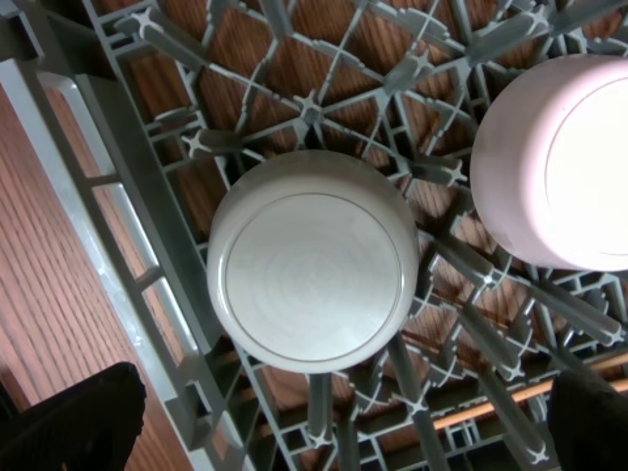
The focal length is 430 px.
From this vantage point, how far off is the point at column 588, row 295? 27.5 cm.
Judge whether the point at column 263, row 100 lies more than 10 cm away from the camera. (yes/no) yes
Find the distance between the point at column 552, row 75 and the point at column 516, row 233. approx 7.7 cm
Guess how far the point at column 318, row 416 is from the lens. It's about 23.0 cm away.
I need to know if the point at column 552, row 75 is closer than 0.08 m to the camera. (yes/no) no
